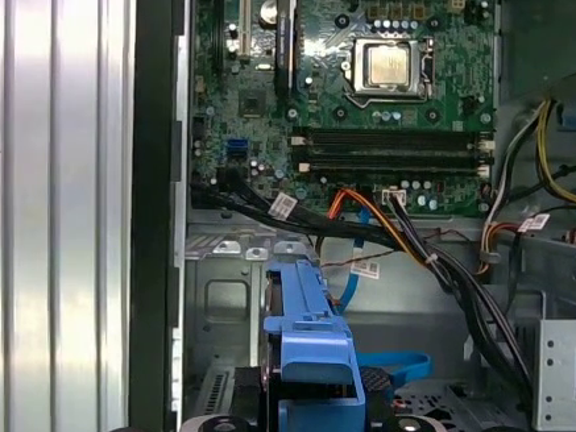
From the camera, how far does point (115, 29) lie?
0.435 m

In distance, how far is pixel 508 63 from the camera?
0.421 meters

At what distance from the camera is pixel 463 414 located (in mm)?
407

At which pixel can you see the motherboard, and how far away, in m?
[316, 120], 0.423 m

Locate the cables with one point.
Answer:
[451,268]

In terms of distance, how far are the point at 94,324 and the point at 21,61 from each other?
0.235m

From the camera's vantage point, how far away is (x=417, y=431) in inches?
4.40

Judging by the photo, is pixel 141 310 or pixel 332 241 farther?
pixel 332 241

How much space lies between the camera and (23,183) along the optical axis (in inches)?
17.29

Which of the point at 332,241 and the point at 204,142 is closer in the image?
the point at 332,241

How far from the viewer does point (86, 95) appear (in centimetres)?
43.7

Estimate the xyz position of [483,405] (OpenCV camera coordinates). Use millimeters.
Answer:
(155, 151, 425)

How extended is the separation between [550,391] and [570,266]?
0.077 metres

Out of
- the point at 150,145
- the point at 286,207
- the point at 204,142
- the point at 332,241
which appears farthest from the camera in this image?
the point at 204,142

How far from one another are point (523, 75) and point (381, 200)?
0.468ft

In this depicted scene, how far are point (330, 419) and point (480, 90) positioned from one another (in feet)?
1.210

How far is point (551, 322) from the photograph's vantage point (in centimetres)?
28.7

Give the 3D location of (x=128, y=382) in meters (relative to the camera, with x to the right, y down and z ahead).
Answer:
(-0.082, 0.086, 0.270)

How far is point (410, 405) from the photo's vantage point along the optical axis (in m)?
0.426
